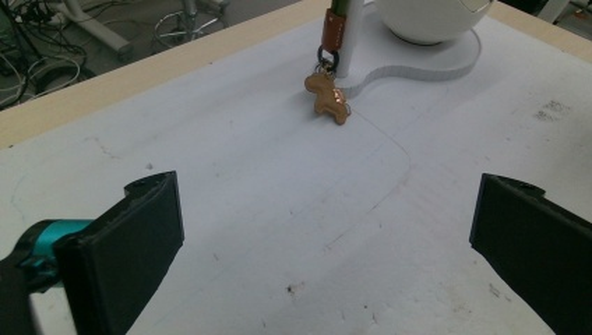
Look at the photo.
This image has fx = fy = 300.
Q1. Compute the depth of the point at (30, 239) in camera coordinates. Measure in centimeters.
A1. 6.8

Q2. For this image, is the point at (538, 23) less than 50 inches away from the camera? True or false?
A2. True.

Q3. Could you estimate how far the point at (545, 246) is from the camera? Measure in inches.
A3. 2.7

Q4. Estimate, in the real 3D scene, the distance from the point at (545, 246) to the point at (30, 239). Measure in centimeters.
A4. 11.8

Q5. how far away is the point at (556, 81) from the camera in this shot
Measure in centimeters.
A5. 37.0

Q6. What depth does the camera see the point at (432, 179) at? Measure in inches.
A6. 10.6

